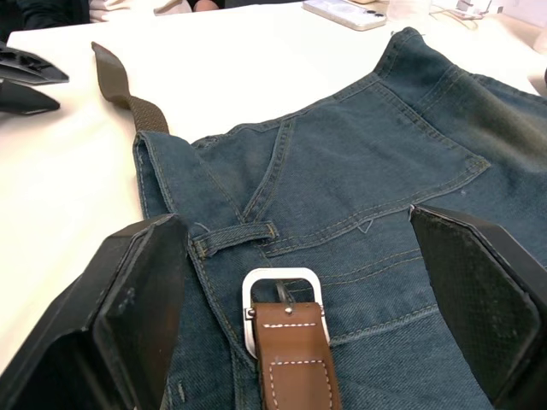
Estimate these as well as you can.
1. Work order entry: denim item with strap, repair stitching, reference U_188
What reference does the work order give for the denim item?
U_188
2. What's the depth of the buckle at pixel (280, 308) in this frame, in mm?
153 millimetres
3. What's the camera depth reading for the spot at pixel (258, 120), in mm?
316 millimetres
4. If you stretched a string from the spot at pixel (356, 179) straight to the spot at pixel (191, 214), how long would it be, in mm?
123 millimetres
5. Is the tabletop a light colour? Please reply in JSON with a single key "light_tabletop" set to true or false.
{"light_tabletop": true}
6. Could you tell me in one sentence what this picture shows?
A blue denim garment with a leather strap and metal buckle lies on a white table between the dark jaws of a gripper.
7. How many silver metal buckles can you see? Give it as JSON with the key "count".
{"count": 1}
